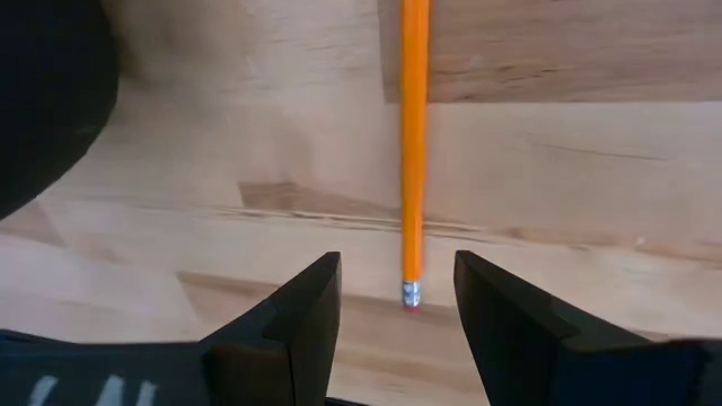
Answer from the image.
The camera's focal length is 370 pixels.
Input: Can you tell how far the spot at (300,193) is from the camera (centimeters)? Roughly is fine.
Output: ~14 centimetres
Input: Looking at this photo, is the spot at (166,259) or the spot at (205,331) farther from where the picture was taken?
Output: the spot at (205,331)
Input: Tell me the distance from the camera to the spot at (503,96). [centimeters] Roughly is fine.
Output: ~11 centimetres
Input: What is the true 3D distance from the spot at (503,96) to the spot at (132,238) (centimeters)? Roughly is fine.
Output: ~19 centimetres
Input: I want to know how far the spot at (51,262) is from the camera. [centimeters] Roughly is fine.
Output: ~22 centimetres
